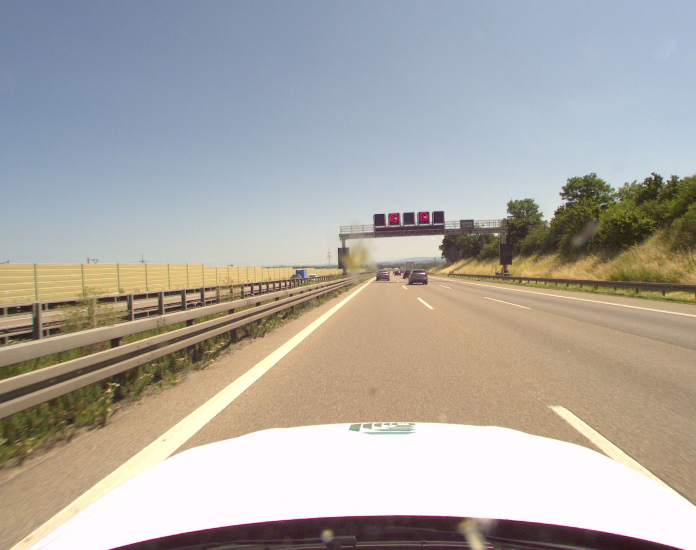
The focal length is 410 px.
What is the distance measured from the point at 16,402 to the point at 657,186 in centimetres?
4262

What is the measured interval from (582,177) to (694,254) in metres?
30.5

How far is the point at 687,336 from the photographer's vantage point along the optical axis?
809 cm

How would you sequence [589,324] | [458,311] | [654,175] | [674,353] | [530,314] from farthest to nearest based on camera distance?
[654,175], [458,311], [530,314], [589,324], [674,353]

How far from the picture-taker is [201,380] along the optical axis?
594cm

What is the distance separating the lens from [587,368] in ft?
19.0

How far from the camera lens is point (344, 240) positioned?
53.6m

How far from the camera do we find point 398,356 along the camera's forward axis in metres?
7.08

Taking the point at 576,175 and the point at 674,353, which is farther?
the point at 576,175

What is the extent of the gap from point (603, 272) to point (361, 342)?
91.3 feet

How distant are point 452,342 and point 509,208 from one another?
2900 inches

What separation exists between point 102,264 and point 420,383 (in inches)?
1758

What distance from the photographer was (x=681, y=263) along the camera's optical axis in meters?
22.6

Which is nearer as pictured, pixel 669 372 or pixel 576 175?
pixel 669 372

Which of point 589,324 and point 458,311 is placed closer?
point 589,324

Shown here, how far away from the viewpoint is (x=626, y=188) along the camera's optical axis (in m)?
39.1

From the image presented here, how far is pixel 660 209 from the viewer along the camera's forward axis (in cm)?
3089

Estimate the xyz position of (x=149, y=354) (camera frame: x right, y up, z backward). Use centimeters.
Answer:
(-258, -103, -559)

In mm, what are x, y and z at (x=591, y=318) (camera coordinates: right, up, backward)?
(7077, -1245, -11288)

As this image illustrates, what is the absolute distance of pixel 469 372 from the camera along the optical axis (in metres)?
5.80

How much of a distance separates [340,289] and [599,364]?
2362cm

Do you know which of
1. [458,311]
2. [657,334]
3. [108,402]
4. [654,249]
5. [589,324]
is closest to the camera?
[108,402]

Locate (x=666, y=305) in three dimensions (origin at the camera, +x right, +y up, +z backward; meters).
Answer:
(11.97, -1.13, -14.40)
